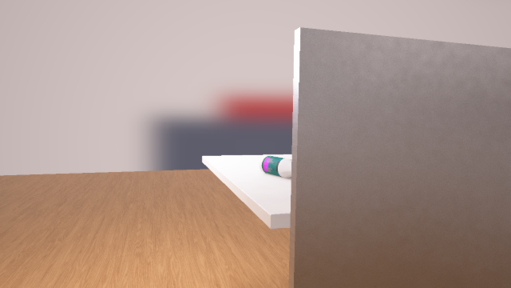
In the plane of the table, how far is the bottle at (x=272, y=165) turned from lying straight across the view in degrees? 55 degrees
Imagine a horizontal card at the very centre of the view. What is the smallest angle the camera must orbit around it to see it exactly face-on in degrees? 85 degrees
